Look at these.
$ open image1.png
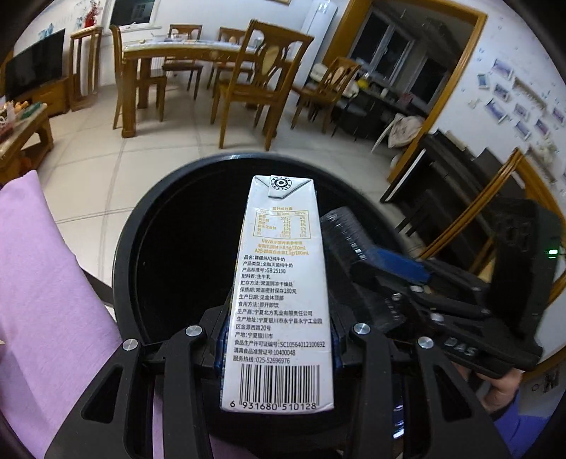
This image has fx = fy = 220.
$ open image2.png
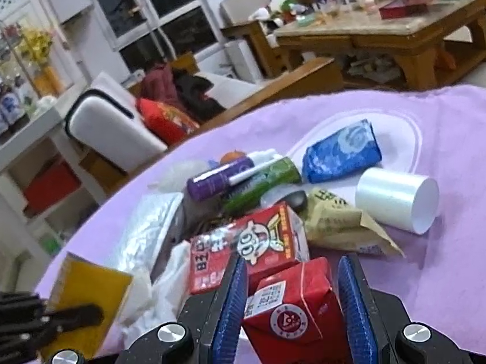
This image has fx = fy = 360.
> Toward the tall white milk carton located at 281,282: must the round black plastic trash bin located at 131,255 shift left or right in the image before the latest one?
right
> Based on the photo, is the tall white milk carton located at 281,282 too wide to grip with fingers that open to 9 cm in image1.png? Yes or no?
no
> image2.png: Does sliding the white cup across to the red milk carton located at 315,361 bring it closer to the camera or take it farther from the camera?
closer
